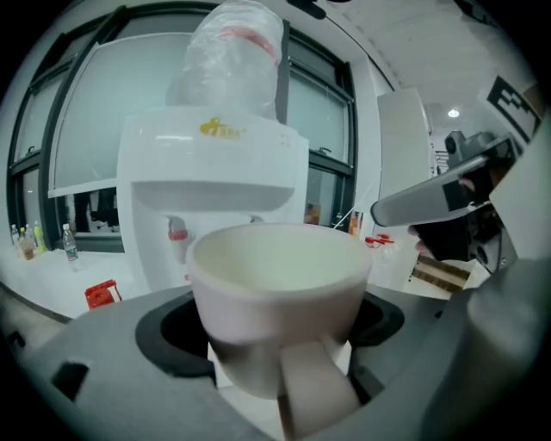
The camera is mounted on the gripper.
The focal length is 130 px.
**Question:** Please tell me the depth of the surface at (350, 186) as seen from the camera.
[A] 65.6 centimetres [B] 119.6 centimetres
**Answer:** B

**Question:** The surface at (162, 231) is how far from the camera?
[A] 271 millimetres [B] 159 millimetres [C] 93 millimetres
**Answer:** B

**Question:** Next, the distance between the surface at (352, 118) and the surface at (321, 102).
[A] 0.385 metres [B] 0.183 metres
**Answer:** A

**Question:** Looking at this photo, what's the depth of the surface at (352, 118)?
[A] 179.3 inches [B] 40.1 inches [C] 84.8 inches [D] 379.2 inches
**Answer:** B

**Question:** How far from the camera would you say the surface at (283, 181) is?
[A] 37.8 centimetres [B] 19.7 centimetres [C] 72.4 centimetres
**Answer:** B

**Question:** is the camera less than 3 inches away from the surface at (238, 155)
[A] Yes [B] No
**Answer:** B

